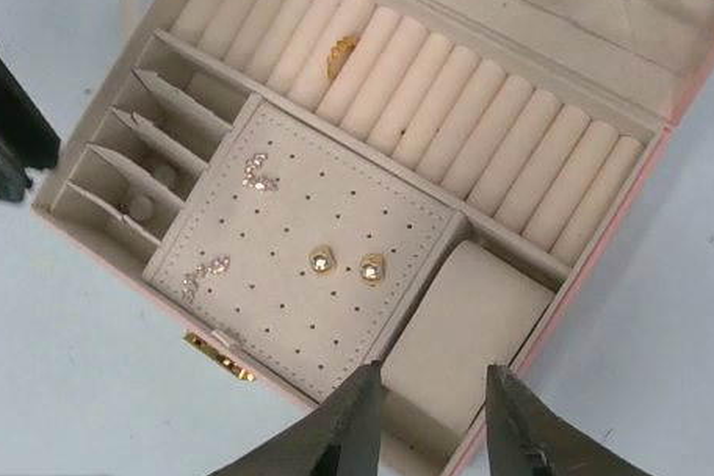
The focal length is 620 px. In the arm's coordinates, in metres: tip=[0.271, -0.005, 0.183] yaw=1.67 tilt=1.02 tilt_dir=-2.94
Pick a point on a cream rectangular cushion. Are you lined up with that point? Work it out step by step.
Cream rectangular cushion: at (481, 307)
Spot straight below the gripper: (473, 382)
Offset right in the picture: about 0.004 m
Offset up in the picture: about 0.029 m
Picture right, in the arm's axes = (cos(yaw), sin(yaw)) = (cos(1.67), sin(1.67)) = (-0.099, 0.995)
Picture up, in the arm's axes = (-sin(yaw), cos(yaw)) = (-0.995, -0.099)
Move = offset right * picture right + offset up * picture up = 0.004 * (-0.099, 0.995) + 0.029 * (-0.995, -0.099) = (-0.029, 0.001) m
New position = tip + move = (0.271, -0.005) + (-0.029, 0.001) = (0.242, -0.004) m
Distance to move = sqrt((-0.029)^2 + 0.001^2) = 0.029 m
Lined up (within 0.02 m)? 0.029 >= 0.02, so no
